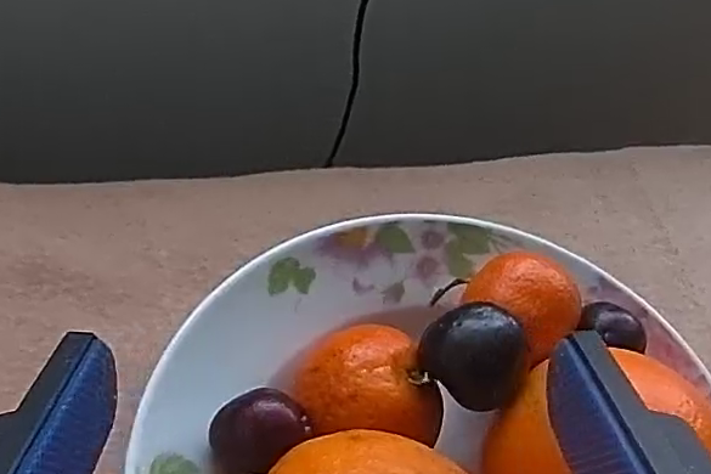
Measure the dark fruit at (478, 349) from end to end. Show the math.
Physical size ≈ 2.4 cm
Endpoints: (445, 388), (510, 315)
Apparent size = √((510 − 445)² + (388 − 315)²) = 98 px
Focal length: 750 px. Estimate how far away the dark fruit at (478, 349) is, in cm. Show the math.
Distance from the camera = focal length × physical size ÷ apparent size = 750 × 2.4 ÷ 98 = 18.4 cm
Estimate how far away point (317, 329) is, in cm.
20.6
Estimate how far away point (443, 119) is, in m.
0.48
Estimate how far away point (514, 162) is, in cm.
30.8
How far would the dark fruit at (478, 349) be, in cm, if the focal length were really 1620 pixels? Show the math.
Distance from the camera = focal length × physical size ÷ apparent size = 1620 × 2.4 ÷ 98 = 39.7 cm
